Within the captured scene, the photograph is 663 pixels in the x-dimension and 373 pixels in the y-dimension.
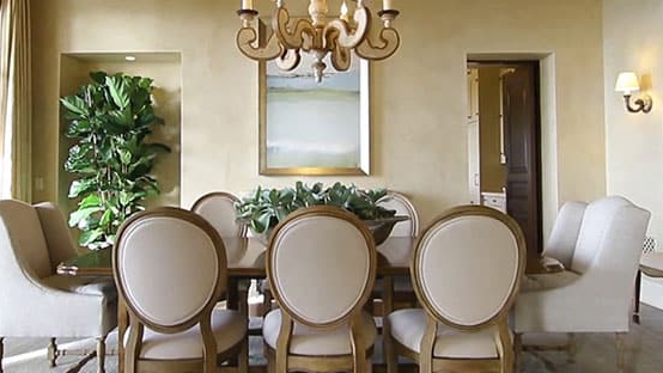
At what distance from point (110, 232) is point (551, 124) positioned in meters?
4.57

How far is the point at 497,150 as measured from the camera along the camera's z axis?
816 centimetres

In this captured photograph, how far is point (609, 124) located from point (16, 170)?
5763 millimetres

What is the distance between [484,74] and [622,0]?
2977 millimetres

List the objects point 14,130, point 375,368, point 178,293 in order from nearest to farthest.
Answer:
1. point 178,293
2. point 375,368
3. point 14,130

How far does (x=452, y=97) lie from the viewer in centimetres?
563

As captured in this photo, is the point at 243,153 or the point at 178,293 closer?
the point at 178,293

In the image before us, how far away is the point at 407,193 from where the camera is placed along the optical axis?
5.61 metres

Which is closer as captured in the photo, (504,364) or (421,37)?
(504,364)

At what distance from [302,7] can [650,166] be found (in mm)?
3528

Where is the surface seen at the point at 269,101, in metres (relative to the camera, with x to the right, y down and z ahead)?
(-0.62, -0.86, 5.55)

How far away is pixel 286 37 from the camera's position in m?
3.29

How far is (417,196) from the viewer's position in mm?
5620

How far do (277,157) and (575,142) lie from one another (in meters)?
3.02

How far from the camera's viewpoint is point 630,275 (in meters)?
2.89

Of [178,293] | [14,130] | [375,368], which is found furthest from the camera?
[14,130]

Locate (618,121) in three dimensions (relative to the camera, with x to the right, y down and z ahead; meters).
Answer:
(2.77, -0.64, 5.50)

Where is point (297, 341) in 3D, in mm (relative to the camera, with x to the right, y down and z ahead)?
(-146, 647, 2381)

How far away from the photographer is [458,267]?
230 cm

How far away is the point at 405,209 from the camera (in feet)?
14.0

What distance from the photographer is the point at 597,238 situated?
2931mm

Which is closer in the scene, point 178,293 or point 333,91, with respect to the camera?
point 178,293

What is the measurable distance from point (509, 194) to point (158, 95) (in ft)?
13.6
